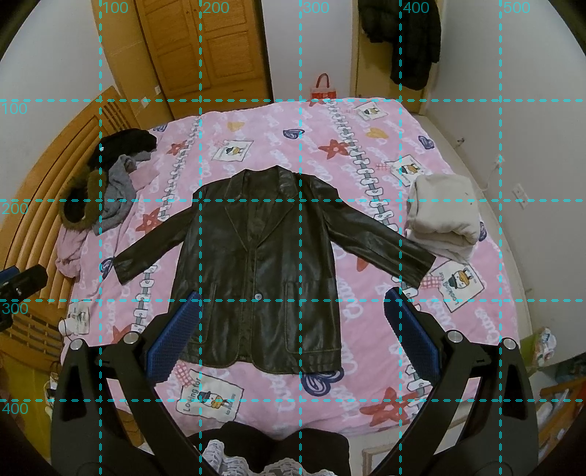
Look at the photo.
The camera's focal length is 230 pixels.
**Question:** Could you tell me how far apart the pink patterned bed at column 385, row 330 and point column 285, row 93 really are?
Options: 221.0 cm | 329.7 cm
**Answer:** 221.0 cm

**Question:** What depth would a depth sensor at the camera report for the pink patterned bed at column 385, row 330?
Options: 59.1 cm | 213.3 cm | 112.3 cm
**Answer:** 59.1 cm

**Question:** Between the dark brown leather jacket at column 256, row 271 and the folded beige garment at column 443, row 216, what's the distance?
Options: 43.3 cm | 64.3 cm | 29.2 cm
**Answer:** 64.3 cm

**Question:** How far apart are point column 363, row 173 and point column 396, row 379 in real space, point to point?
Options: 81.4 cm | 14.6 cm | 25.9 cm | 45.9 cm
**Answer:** 81.4 cm

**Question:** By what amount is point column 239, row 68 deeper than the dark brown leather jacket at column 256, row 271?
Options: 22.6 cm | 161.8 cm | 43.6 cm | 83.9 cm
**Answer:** 83.9 cm

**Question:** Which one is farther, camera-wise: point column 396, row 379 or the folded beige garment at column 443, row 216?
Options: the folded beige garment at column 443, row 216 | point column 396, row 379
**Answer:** the folded beige garment at column 443, row 216

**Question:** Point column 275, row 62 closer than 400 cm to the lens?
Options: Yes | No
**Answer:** Yes

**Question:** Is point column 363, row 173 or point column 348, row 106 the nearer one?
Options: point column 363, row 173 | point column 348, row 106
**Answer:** point column 363, row 173

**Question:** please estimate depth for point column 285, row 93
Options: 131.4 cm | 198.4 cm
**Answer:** 198.4 cm

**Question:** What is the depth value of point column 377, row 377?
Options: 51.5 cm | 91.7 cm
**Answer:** 51.5 cm

